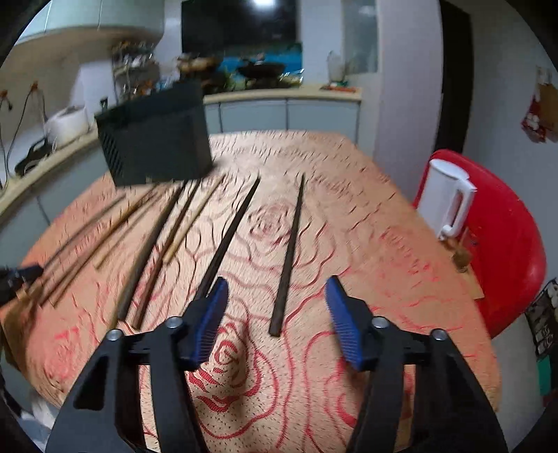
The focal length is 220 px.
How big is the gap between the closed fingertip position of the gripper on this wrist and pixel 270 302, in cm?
3.5

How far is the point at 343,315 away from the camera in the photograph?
9.0cm

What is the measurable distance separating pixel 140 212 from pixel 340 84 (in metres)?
1.505

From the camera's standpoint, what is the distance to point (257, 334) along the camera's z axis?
13.6cm

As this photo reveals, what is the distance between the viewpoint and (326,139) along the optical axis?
49.0 centimetres

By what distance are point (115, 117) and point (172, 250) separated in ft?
0.958

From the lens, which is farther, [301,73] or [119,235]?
[301,73]

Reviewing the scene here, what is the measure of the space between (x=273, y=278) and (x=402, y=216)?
0.601 feet

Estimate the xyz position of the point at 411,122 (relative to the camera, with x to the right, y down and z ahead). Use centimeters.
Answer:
(58.1, -46.1, 71.4)

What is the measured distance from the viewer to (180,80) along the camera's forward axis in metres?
1.051

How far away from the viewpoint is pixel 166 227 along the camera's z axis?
233 mm

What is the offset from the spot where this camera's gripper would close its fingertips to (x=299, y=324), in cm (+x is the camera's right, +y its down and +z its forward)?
(1.4, 3.1, 1.2)

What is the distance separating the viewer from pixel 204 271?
18.1cm

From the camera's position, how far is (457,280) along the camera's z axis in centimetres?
15.4

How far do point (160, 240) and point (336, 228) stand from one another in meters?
0.193

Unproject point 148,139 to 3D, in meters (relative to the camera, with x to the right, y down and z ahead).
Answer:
(-0.206, -0.143, 0.277)

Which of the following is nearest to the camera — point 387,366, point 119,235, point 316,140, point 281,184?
point 387,366

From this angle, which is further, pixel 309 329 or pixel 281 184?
pixel 281 184

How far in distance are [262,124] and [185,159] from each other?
88.3cm

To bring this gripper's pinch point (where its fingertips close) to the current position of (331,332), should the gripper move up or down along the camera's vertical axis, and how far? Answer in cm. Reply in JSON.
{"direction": "down", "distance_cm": 3.6}

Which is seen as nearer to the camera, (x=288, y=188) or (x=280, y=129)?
(x=288, y=188)

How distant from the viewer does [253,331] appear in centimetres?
13.8

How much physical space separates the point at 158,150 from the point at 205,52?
61.46 inches

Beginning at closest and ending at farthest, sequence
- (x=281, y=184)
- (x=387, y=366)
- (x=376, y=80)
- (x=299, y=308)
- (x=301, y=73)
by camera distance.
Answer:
(x=387, y=366)
(x=299, y=308)
(x=281, y=184)
(x=376, y=80)
(x=301, y=73)

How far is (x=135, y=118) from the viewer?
29.0 cm

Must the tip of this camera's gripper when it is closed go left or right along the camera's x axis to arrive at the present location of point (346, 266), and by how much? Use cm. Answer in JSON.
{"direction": "right", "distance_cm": 6.0}

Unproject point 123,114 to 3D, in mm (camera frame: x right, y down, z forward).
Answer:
(-283, -210, 277)
